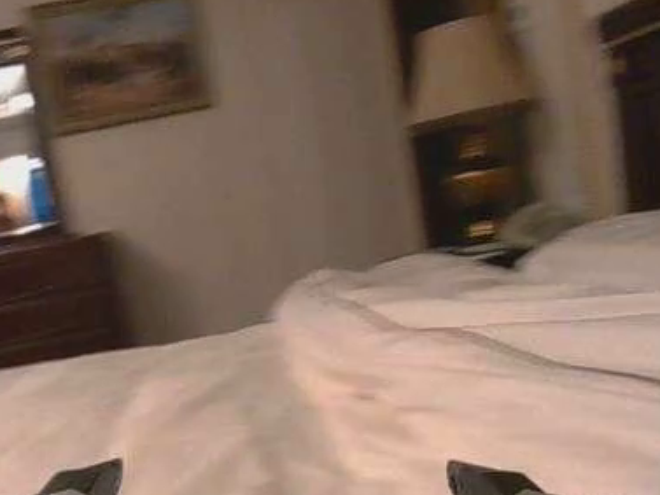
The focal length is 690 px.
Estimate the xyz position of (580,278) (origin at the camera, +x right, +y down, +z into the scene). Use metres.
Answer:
(0.510, 0.068, 1.466)

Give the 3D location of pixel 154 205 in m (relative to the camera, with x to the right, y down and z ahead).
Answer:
(-0.852, -0.204, 3.299)

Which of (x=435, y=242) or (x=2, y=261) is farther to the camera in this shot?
(x=435, y=242)

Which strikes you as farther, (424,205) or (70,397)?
(424,205)

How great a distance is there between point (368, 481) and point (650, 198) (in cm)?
145.8

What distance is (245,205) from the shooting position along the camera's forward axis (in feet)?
11.16

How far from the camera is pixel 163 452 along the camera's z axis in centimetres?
70.4

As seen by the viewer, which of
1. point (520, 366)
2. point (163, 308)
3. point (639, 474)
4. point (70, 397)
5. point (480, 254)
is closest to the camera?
point (639, 474)

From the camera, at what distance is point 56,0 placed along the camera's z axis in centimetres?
315.4

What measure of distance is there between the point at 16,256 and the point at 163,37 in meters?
1.27

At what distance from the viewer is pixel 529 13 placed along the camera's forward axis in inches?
90.97

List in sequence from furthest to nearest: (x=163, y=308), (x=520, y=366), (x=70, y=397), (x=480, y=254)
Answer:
1. (x=163, y=308)
2. (x=480, y=254)
3. (x=70, y=397)
4. (x=520, y=366)

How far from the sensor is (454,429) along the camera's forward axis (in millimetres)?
589

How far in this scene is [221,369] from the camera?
1.09 meters

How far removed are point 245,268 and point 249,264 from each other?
0.03 meters

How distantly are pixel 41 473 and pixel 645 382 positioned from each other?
62.2 cm

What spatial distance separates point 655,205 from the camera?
6.010 ft

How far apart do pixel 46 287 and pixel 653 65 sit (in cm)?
226.5

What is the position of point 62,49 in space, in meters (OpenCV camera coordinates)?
(-1.247, -0.922, 3.166)

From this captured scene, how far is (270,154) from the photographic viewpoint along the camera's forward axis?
3.42m

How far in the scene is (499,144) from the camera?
2.55 m

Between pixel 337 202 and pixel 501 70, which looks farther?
pixel 337 202

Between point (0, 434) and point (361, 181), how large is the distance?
275.7 centimetres
